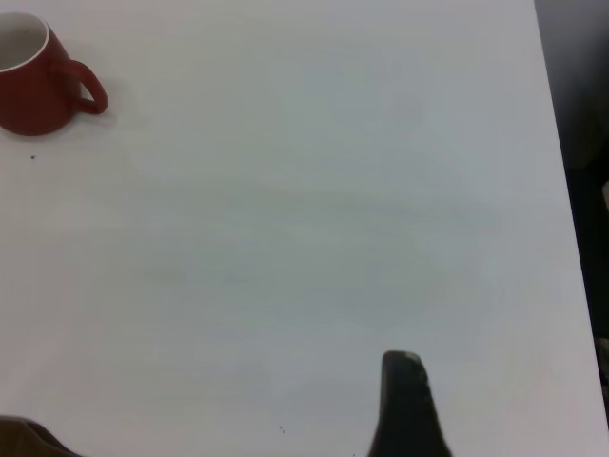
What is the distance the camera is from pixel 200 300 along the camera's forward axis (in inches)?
19.61

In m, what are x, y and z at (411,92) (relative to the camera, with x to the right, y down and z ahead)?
(0.119, -0.150, 0.617)

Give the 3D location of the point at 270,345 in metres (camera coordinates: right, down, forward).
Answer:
(-0.024, 0.093, 0.479)

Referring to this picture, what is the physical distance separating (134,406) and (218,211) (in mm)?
185

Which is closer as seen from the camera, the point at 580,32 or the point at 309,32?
the point at 309,32

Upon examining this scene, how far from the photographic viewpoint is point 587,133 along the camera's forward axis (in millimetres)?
1173

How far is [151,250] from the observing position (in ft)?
1.71

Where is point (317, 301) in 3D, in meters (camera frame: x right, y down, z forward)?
(0.016, 0.059, 0.499)

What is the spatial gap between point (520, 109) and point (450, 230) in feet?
0.56

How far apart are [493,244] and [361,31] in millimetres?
293

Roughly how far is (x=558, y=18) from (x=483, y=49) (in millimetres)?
397

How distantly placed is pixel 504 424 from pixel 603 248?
666mm

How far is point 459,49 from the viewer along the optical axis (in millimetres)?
648

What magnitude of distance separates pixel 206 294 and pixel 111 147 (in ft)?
0.62

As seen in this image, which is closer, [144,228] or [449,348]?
[449,348]

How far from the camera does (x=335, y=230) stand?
1.750 feet

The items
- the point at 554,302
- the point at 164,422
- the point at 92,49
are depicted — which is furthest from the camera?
the point at 92,49

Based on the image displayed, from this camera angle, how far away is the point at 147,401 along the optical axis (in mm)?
457

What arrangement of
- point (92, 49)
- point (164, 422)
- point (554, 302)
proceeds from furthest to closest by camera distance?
point (92, 49)
point (554, 302)
point (164, 422)

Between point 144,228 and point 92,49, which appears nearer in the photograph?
point 144,228

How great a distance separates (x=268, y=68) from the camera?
63.2cm

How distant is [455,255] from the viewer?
1.714 ft

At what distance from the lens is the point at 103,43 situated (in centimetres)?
64.7
